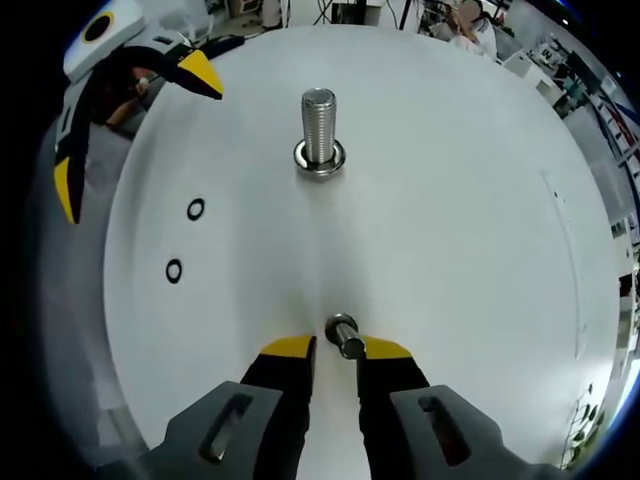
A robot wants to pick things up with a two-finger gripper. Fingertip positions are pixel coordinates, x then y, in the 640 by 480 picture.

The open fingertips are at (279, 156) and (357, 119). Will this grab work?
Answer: Yes

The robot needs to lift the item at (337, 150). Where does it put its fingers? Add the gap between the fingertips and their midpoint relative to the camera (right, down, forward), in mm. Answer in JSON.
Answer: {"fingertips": [[286, 137], [351, 135]], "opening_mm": 41, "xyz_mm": [-6, -68, 120]}

